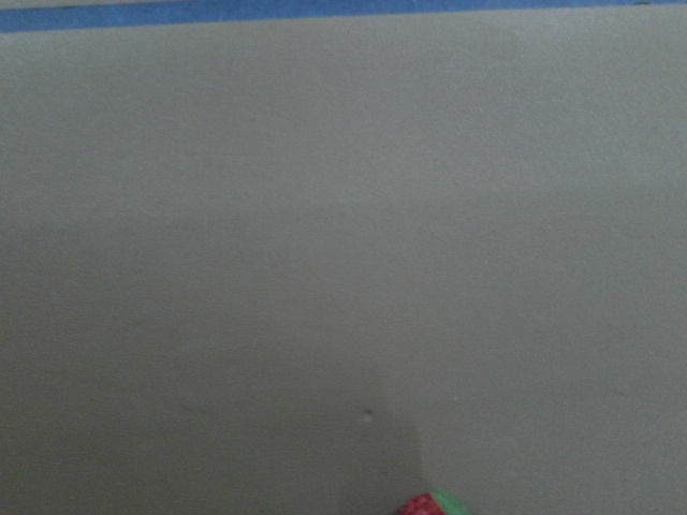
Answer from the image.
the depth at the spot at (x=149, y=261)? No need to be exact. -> 18 centimetres.
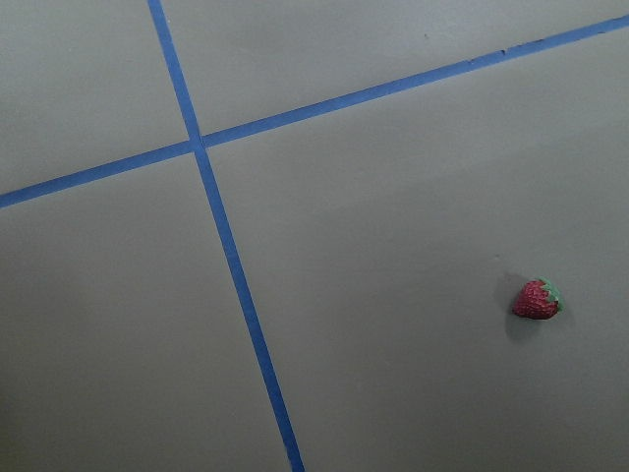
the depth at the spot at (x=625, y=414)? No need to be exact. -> 38 centimetres.
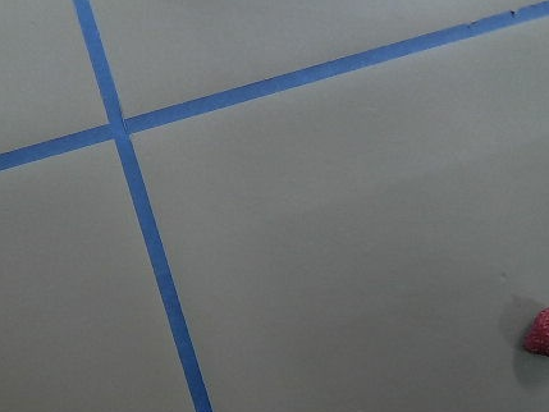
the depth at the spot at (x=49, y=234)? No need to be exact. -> 36 centimetres.
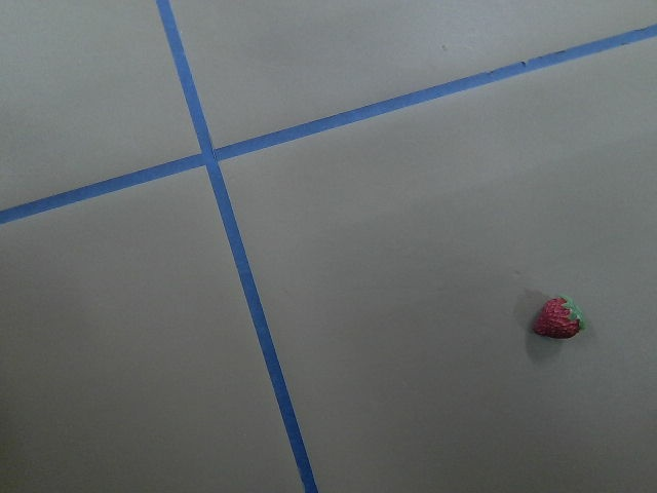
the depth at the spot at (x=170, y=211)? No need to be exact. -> 37 centimetres.
